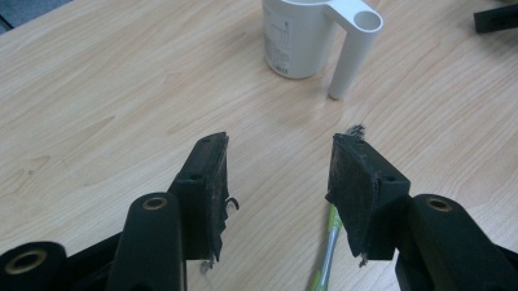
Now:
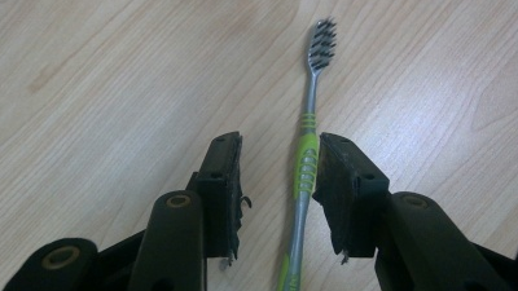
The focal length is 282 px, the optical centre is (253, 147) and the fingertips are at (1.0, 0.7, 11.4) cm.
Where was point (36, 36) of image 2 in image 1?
[180, 104]
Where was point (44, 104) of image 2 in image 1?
[174, 142]
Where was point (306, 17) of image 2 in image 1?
[346, 122]
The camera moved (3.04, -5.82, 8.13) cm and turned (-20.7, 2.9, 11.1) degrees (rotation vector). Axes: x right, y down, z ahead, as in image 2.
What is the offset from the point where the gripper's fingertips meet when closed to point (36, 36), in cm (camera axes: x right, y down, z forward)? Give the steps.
Same point in image 1: (180, 104)
Lens distortion: small
Without the rotation = (180, 104) rotated by (20.7, -2.9, -11.1) degrees = (136, 7)
Parallax in x = 136 - 36 = 100 px
Pixels from centre = 136 - 253 = -117 px
Depth = (focal length × move right - pixels from centre × move ahead) / parallax = (282 × 3.04 - (-117) × 8.13) / 100 = (857.28 - (-951.21)) / 100 = 1808.49 / 100 = 18.1 cm
Right of the camera ≈ -14.1 cm
Down from the camera ≈ -7.2 cm
Offset = (right, down, depth) - fingertips = (-14.1, -7.2, 18.1) - (1.0, 0.7, 11.4) = (-15.1, -7.9, 6.7) cm
Between the fingers? no
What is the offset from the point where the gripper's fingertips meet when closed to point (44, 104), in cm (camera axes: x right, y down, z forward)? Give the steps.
Same point in image 1: (174, 142)
Lens distortion: small
Without the rotation = (174, 142) rotated by (20.7, -2.9, -11.1) degrees = (143, 53)
Parallax in x = 143 - 44 = 99 px
Pixels from centre = 143 - 253 = -110 px
Depth = (focal length × move right - pixels from centre × move ahead) / parallax = (282 × 3.04 - (-110) × 8.13) / 99 = (857.28 - (-894.3)) / 99 = 1751.58 / 99 = 17.7 cm
Right of the camera ≈ -13.3 cm
Down from the camera ≈ -2.8 cm
Offset = (right, down, depth) - fingertips = (-13.3, -2.8, 17.7) - (1.0, 0.7, 11.4) = (-14.3, -3.5, 6.3) cm
Between the fingers? no
